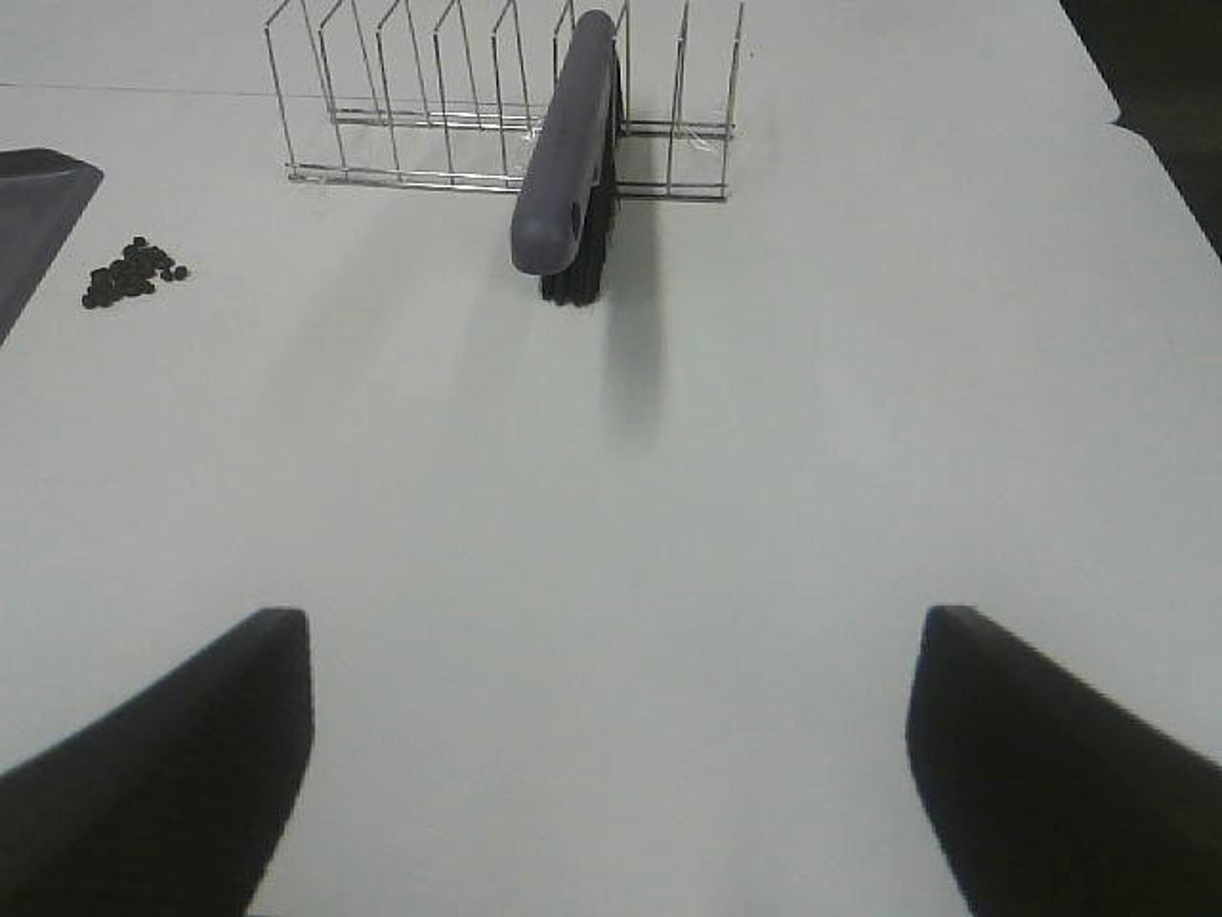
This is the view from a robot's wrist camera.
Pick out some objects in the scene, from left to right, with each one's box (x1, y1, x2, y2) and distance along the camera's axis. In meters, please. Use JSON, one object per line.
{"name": "dark gray dustpan", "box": [0, 149, 103, 344], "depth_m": 0.644}
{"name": "white wire rack", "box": [263, 0, 745, 203], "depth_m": 0.739}
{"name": "dark gray brush", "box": [512, 10, 619, 304], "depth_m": 0.397}

